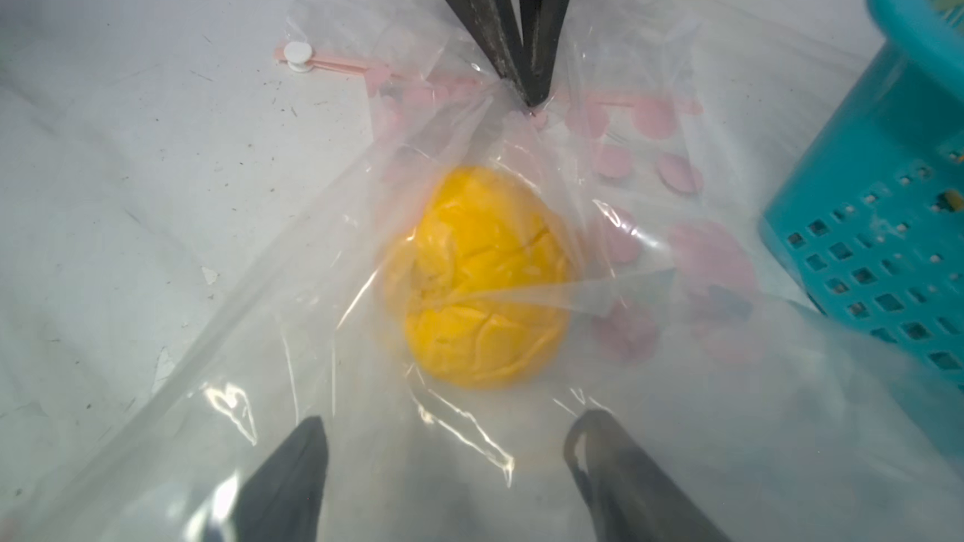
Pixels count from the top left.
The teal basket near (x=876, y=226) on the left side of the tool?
nope
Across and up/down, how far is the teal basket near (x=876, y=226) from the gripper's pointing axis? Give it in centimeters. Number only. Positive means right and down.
15.1, -2.6
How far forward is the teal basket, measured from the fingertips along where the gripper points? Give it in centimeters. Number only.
5.8
